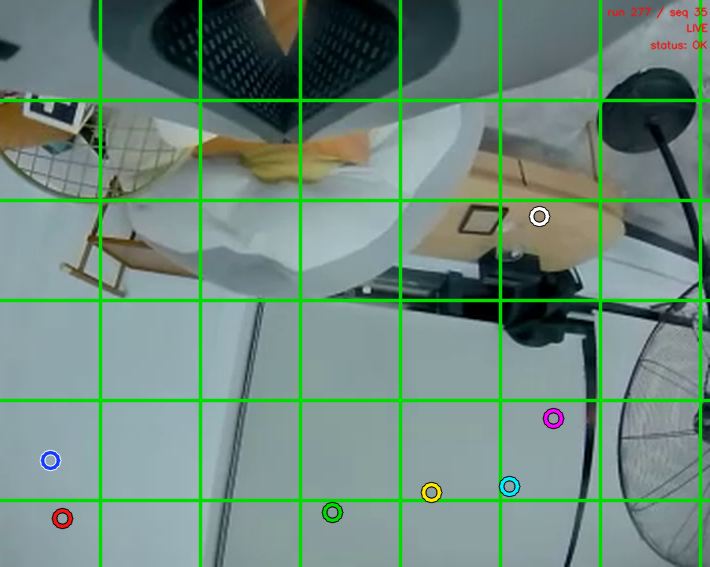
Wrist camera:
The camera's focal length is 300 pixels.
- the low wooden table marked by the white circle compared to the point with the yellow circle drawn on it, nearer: the low wooden table marked by the white circle
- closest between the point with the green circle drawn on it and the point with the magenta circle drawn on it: the point with the green circle drawn on it
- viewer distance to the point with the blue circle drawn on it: 725mm
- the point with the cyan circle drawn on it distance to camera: 1234mm
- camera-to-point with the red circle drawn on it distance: 664mm
